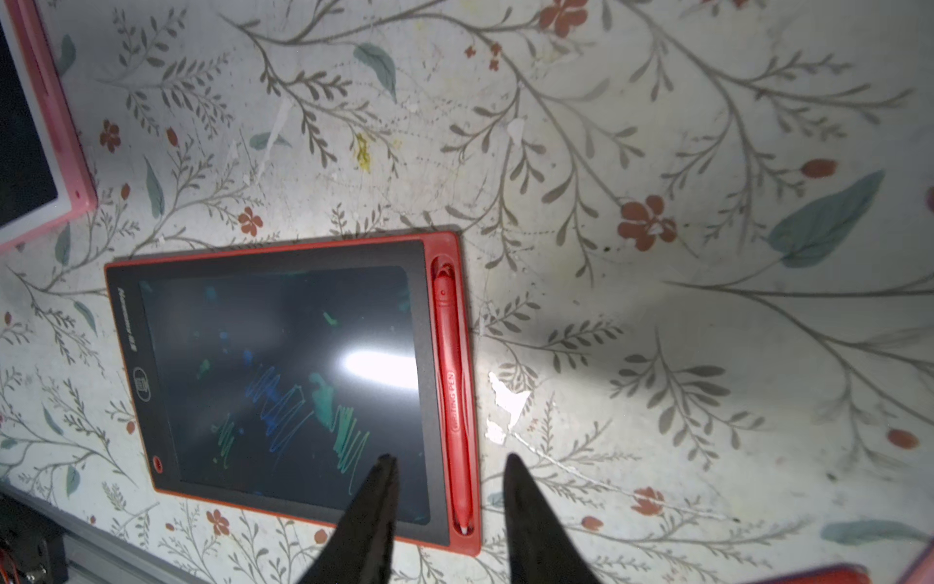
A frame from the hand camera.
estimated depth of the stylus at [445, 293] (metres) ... 0.138
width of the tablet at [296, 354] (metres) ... 0.139
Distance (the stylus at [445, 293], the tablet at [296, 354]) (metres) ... 0.086
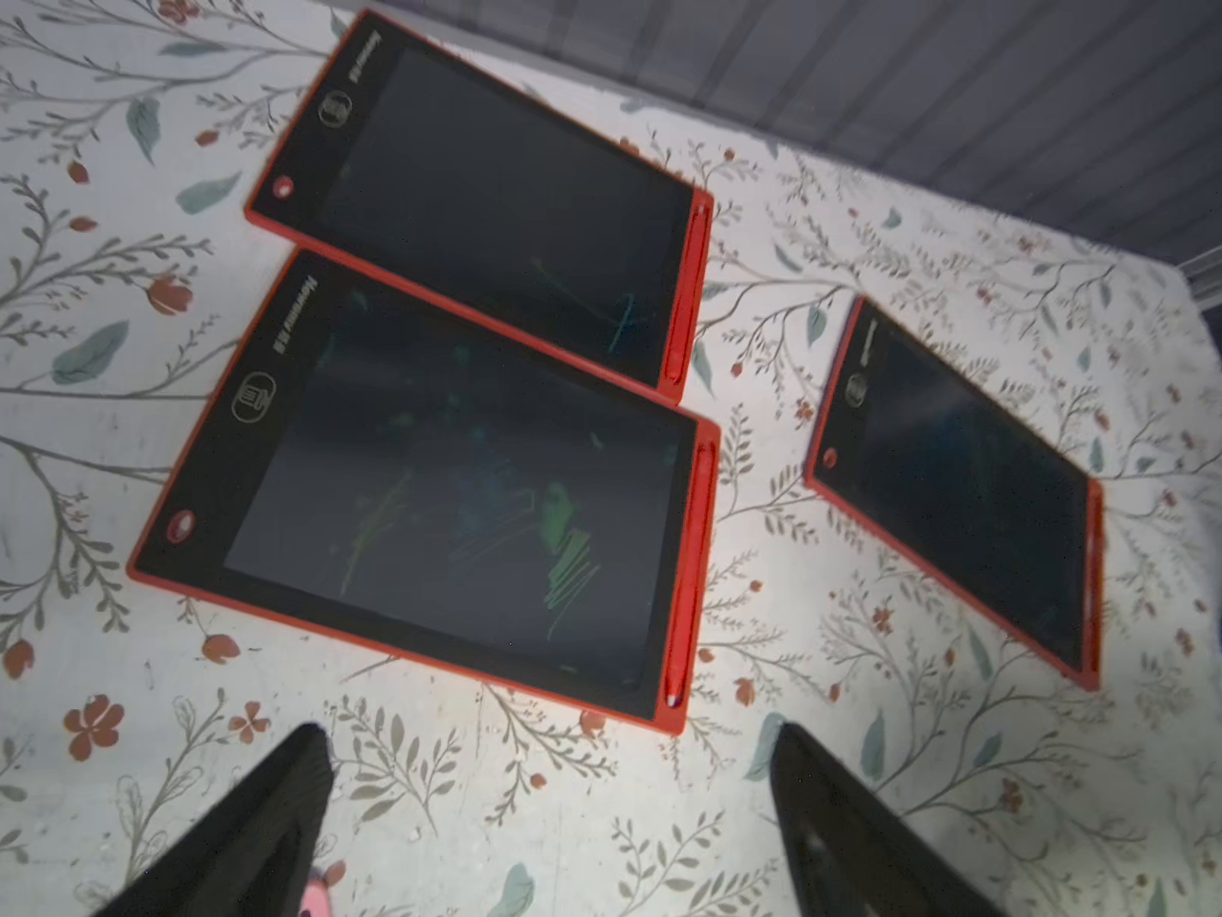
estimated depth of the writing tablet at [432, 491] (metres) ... 0.217
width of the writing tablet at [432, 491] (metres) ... 0.138
